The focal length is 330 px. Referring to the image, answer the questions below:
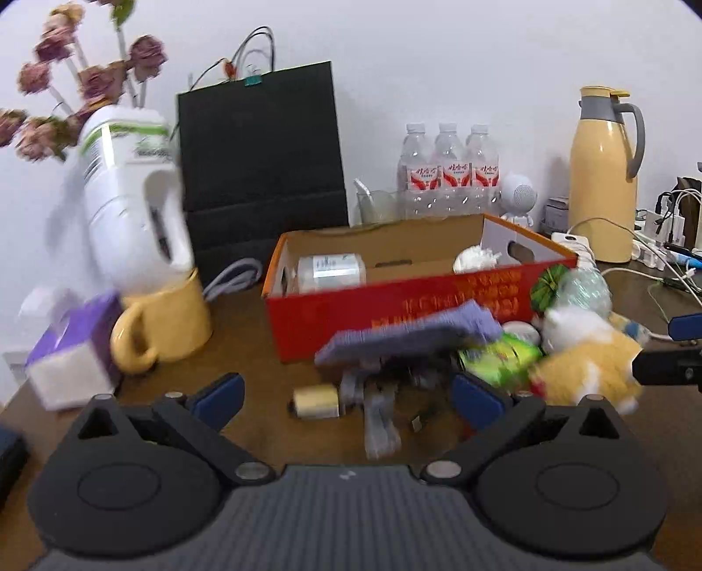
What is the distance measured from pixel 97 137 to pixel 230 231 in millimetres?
262

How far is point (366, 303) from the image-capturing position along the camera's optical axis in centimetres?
27.2

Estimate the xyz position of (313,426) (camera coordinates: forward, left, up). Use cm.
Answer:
(22.4, 2.7, -9.5)

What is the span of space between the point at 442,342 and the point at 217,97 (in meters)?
0.459

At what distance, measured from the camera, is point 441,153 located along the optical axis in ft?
1.738

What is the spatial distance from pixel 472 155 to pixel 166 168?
1.620 ft

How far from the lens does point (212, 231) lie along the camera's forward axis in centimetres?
47.1

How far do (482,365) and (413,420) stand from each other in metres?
0.069

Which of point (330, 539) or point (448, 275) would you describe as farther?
point (448, 275)

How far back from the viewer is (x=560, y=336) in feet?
0.733

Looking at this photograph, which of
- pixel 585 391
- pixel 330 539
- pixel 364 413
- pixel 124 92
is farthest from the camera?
pixel 124 92

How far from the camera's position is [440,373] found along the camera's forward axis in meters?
0.242

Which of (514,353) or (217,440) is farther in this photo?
(514,353)

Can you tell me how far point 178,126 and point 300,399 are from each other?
17.47 inches

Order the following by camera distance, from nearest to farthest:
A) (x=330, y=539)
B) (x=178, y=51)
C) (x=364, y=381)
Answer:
(x=330, y=539)
(x=364, y=381)
(x=178, y=51)

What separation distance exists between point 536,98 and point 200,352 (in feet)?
2.475

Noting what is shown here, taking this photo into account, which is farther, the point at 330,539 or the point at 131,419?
the point at 131,419

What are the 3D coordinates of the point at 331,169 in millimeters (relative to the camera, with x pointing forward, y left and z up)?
(450, 29, 180)

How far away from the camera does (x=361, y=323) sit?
280 millimetres

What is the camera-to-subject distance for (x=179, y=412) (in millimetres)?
80

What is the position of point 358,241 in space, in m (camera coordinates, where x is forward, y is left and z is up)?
(0.480, -0.011, 0.078)

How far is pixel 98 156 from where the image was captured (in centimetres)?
23.5

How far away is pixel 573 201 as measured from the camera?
473mm
